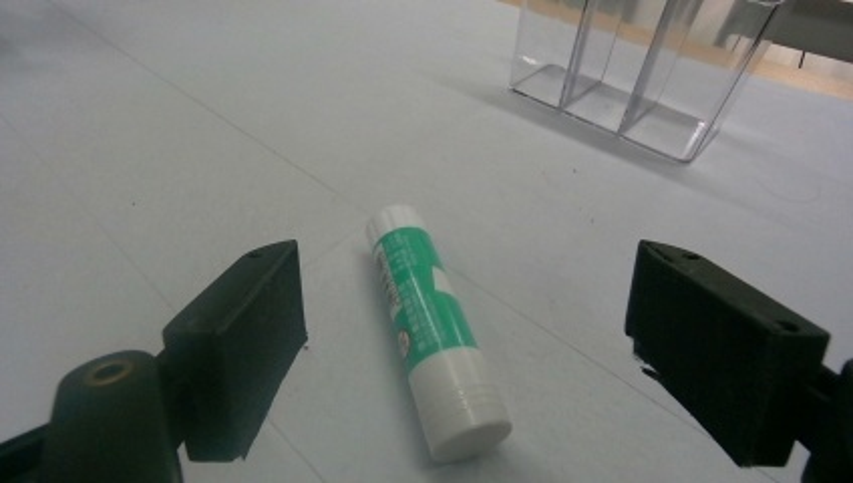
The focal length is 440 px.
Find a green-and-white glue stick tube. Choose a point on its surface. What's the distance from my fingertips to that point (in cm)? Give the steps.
Where the fingertips would meet: at (460, 266), depth: about 11.2 cm
Green-and-white glue stick tube: at (465, 425), depth: about 12.5 cm
Forward = object depth - fingertip depth = 12.5 - 11.2 = 1.3 cm
Right of the fingertips: about 0.3 cm
Down from the fingertips: about 4.7 cm
Distance = sqrt(forward^2 + right^2 + down^2) = sqrt(1.3^2 + 0.3^2 + 4.7^2) = 4.9 cm
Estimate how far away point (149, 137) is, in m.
0.27
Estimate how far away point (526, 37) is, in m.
0.28
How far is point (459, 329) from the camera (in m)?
0.15
